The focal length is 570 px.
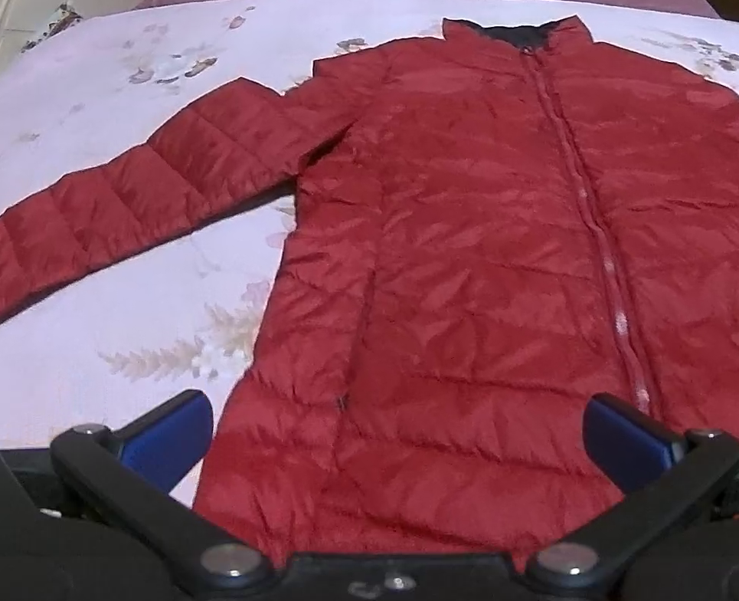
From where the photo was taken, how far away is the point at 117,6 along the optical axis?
4.649ft

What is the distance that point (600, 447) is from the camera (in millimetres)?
122

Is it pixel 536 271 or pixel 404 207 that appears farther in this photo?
pixel 404 207

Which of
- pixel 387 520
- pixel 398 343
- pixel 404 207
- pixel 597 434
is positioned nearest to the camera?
pixel 597 434

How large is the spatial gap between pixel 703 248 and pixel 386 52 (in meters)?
0.391

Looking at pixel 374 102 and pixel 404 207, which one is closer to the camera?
pixel 404 207

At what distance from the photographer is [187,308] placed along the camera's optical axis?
0.372 metres

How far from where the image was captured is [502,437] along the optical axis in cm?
27.0

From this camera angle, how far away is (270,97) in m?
0.496

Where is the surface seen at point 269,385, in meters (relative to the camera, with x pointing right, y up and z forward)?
(-0.056, -0.048, 0.312)

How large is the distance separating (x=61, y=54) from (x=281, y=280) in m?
0.664

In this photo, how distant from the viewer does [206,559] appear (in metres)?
0.063

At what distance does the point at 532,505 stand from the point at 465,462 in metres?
0.039

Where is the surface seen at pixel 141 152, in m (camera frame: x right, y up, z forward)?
(-0.213, 0.134, 0.486)

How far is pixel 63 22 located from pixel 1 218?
1037mm

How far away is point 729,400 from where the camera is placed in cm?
26.4

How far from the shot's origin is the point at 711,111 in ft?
1.620

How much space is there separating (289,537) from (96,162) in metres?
0.427

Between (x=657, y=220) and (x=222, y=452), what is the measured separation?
32.9 centimetres

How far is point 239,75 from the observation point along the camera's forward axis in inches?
24.17

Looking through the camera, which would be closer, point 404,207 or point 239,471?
point 239,471

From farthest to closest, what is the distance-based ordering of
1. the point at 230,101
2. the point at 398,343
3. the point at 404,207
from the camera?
the point at 230,101, the point at 404,207, the point at 398,343

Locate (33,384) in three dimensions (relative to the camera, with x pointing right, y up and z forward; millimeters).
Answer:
(-226, -59, 334)
